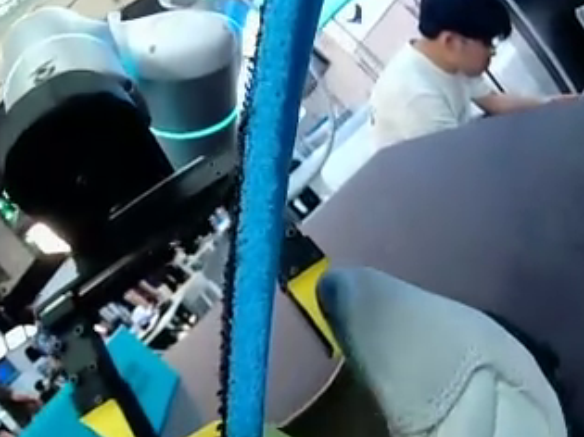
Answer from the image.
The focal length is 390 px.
- closer to camera (the spot at (x=162, y=382) vs the shoe located at (x=466, y=434)): The shoe located at (x=466, y=434).
- the shoe located at (x=466, y=434) / the insole located at (x=262, y=191) distance: 2.4 in.
- distance from camera to the spot at (x=379, y=360): 3.1 in.
- which farther the insole located at (x=262, y=191) vs the spot at (x=549, y=304): The spot at (x=549, y=304).
- closest between the spot at (x=518, y=130) and the spot at (x=368, y=287): The spot at (x=368, y=287).
